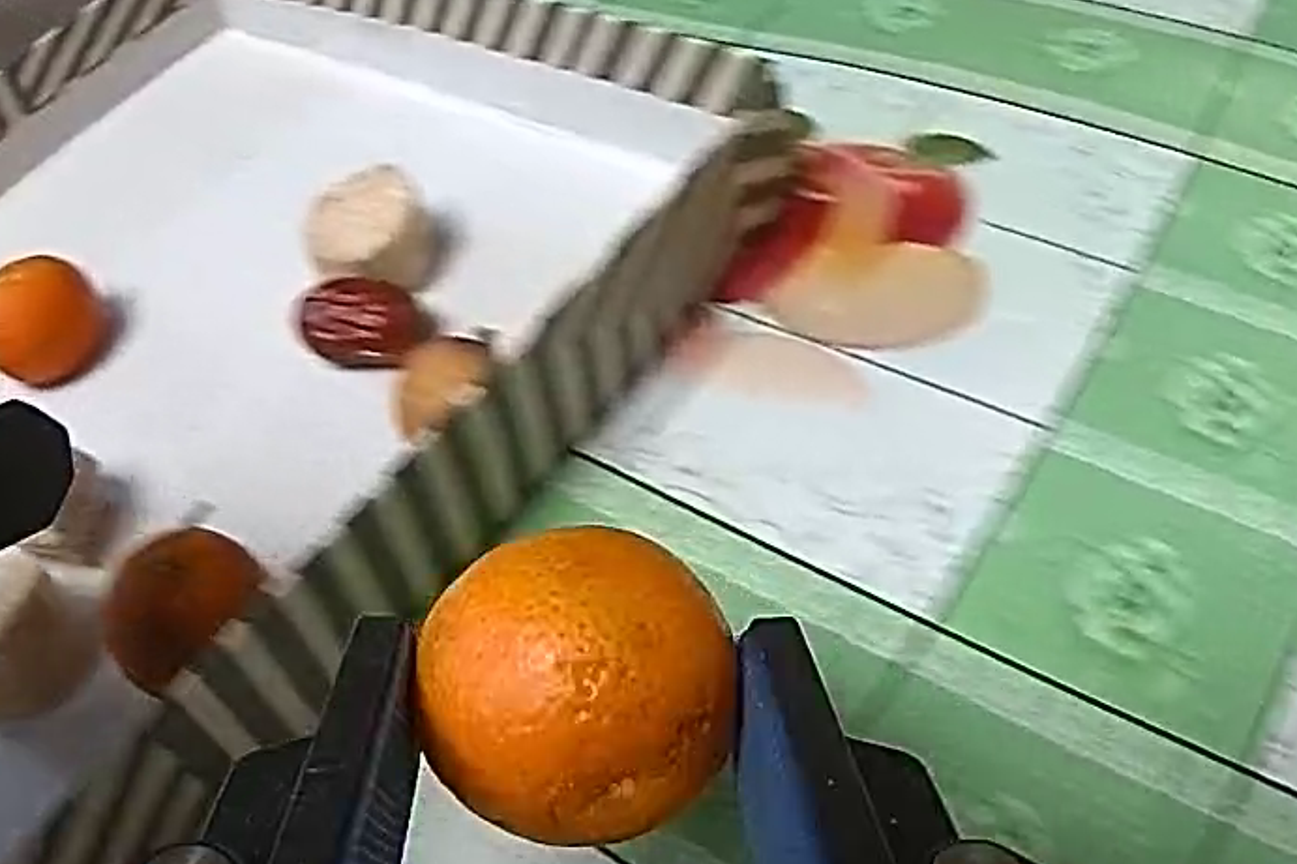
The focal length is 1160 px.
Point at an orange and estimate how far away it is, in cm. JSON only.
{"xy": [576, 685], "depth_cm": 10.6}
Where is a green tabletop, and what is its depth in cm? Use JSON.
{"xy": [1204, 343], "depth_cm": 20.1}
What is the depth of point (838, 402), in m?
0.22
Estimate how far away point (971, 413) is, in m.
0.21
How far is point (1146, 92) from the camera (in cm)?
25.9
